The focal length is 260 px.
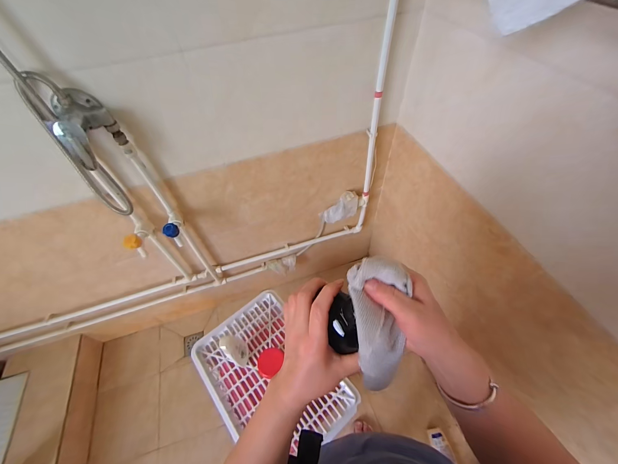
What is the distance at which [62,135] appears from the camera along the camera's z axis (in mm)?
557

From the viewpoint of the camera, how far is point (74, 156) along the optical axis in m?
0.607

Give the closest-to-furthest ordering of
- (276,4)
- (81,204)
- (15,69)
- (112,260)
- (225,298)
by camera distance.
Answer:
(15,69) → (276,4) → (81,204) → (112,260) → (225,298)

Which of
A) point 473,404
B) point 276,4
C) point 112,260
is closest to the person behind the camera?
point 473,404

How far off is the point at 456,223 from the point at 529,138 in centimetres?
30.0

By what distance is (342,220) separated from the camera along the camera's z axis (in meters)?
1.175

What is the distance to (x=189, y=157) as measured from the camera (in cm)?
76.9

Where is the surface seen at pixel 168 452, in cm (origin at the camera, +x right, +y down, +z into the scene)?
(-62.1, 97.5, 116.4)

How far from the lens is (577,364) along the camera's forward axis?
548mm

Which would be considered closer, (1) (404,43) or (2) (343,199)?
(1) (404,43)

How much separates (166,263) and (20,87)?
713 mm

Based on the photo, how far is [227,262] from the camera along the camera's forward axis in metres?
1.205

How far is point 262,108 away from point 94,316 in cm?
129.3

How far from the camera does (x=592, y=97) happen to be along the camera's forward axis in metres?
0.407

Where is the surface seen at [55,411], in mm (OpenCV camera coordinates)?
(-1101, 778, 1144)

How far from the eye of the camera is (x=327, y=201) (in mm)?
1124

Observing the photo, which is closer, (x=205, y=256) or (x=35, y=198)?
(x=205, y=256)

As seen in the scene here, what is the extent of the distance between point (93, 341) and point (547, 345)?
1.856 m

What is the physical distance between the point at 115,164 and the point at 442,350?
85.4 centimetres

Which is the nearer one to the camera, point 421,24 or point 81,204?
point 421,24

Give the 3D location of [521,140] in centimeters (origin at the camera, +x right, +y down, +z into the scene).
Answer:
(43.2, -18.7, 53.7)

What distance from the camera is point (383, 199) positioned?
119.9 centimetres

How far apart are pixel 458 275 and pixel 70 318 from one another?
162.2 cm
